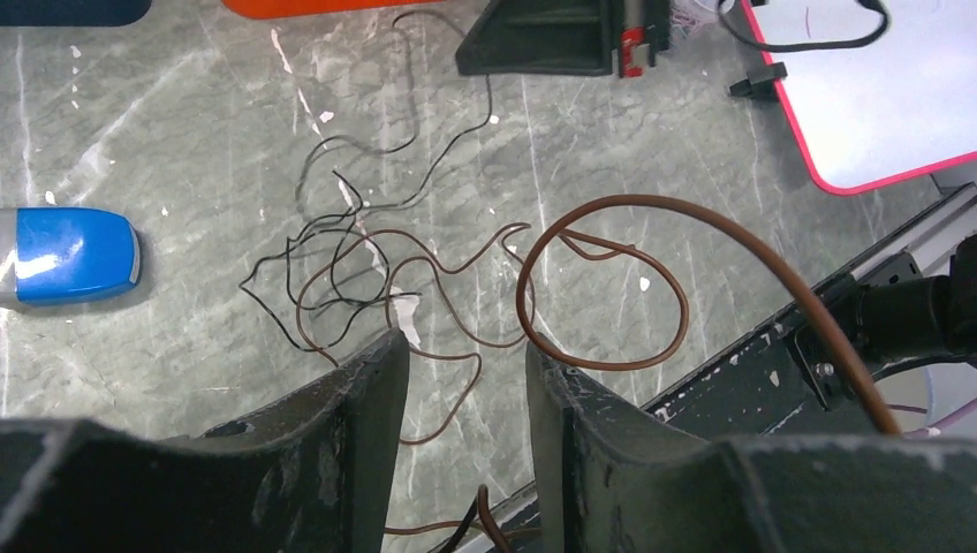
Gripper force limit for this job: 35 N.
Is the spot at 69,252 beyond where the jaws end up after a 1.9 in advance along their pointing direction?
Answer:
yep
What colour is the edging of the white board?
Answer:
The white board's edging is pinkish red.
How far must the arm move sideways so the gripper is aligned with the spot at 69,252?
Answer:
7.2 in left
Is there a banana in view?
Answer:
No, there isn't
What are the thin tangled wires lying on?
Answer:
The grey marbled surface
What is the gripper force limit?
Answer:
35 N
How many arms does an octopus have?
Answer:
An octopus has eight arms.
